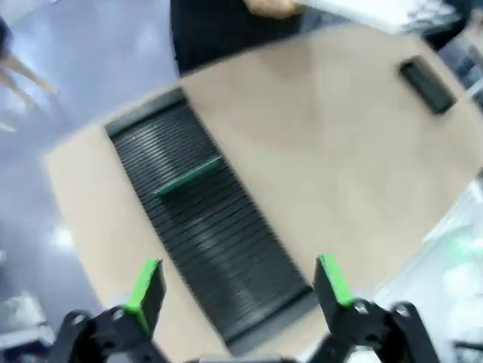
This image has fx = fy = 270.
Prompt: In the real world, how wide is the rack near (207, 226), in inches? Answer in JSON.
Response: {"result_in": 6.7}

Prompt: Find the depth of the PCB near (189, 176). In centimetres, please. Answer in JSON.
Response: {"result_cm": 46.2}

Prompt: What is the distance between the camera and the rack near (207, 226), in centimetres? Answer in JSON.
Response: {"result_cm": 46.2}

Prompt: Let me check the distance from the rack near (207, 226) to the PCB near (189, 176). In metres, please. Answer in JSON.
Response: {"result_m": 0.091}

